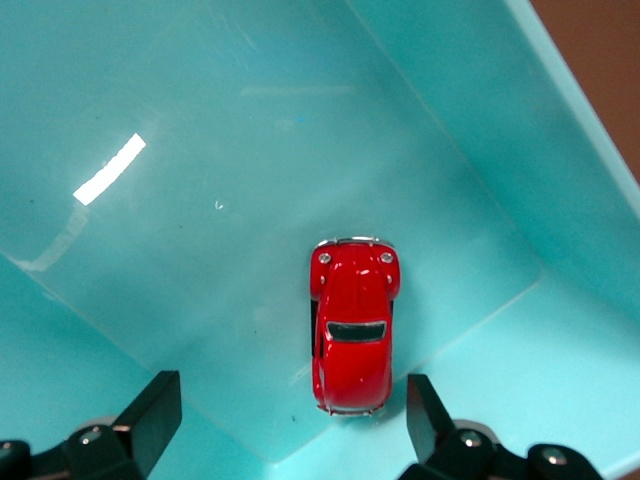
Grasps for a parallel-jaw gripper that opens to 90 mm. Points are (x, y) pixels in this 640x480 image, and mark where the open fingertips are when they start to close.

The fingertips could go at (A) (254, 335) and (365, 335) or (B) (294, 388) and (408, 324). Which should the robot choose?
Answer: B

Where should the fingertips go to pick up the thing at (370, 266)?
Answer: [[292, 326], [403, 324]]

